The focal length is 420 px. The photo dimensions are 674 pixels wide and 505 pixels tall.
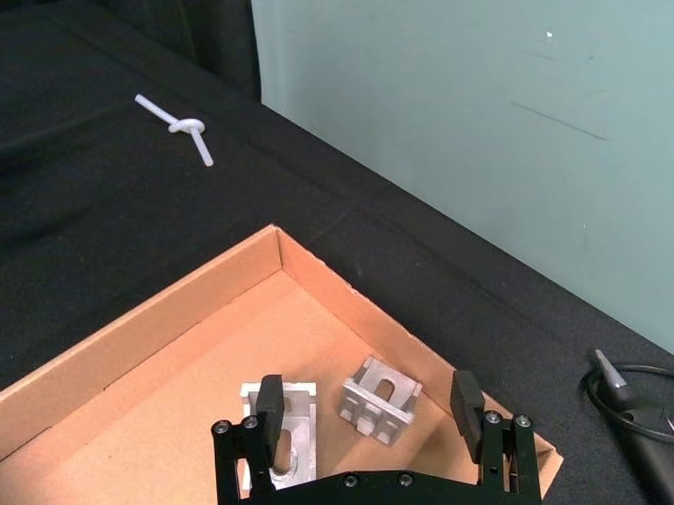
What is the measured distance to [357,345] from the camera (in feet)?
0.846

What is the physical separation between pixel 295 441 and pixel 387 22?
60.4 cm

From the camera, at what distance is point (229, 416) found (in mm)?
225

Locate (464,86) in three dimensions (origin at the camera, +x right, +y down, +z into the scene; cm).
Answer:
(18.2, -23.6, 58.4)

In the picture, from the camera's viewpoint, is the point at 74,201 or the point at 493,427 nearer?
the point at 493,427

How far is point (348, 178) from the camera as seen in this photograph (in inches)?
14.26

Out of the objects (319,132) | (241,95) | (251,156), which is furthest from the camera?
(319,132)

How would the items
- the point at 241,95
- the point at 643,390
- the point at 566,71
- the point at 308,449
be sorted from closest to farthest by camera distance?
the point at 308,449 < the point at 643,390 < the point at 241,95 < the point at 566,71

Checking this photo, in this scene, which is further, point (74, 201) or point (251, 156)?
point (251, 156)

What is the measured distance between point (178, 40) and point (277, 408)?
74.6cm

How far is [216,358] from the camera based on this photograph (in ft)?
0.812

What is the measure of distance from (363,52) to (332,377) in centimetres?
59.0

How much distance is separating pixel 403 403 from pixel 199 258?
0.174 m

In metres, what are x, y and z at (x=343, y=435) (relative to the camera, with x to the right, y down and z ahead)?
(0.004, 0.098, 0.222)

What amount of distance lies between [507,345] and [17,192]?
0.393 metres

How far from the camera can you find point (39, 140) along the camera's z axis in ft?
1.257

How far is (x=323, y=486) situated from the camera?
0.340 ft

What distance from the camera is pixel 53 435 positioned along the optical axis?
21.5 centimetres

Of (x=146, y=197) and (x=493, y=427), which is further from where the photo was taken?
(x=146, y=197)

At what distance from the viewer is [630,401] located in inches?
8.73

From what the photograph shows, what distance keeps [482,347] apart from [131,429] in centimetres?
20.9

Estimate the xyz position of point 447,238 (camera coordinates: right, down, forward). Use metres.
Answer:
(0.085, -0.012, 0.320)

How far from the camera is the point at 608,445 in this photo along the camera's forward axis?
0.225m
